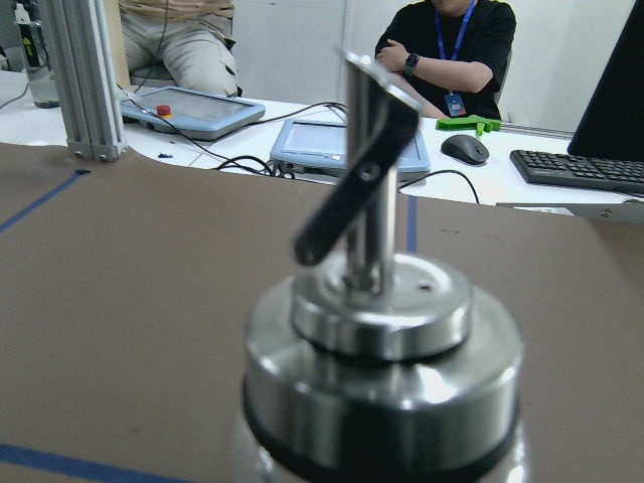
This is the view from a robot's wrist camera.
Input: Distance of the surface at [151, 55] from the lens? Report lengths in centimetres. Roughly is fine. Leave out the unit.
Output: 154
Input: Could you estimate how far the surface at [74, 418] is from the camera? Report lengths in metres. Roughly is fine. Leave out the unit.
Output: 0.28
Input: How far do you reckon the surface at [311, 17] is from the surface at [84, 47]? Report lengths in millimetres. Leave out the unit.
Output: 1913
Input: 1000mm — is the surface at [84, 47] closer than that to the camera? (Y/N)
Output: Y
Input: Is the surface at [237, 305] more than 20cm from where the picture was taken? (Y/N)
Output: Y
